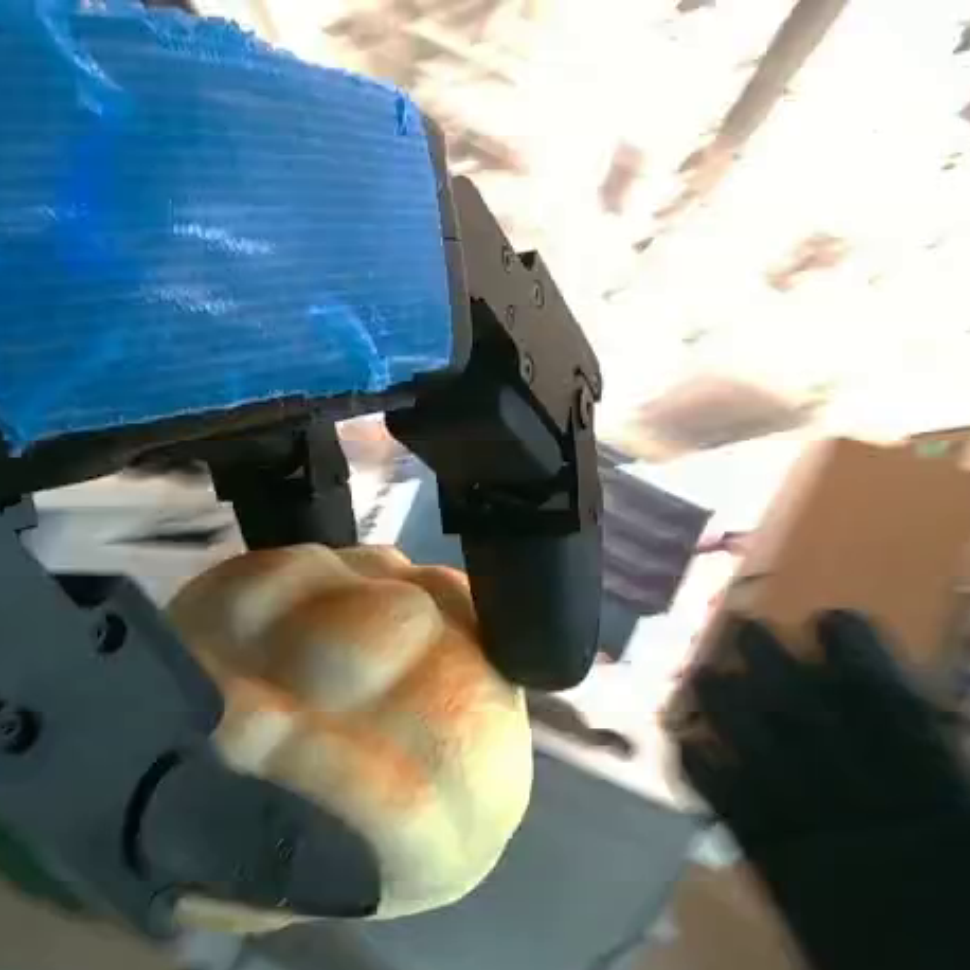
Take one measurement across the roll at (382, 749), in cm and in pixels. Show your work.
Actual span: about 5.9 cm
Edges: (285, 549), (456, 899)
Span in pixels = sqrt((456 - 285)^2 + (899 - 549)^2) = 390 px
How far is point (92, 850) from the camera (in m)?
0.071
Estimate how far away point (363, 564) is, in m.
0.142
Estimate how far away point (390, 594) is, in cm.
13.0
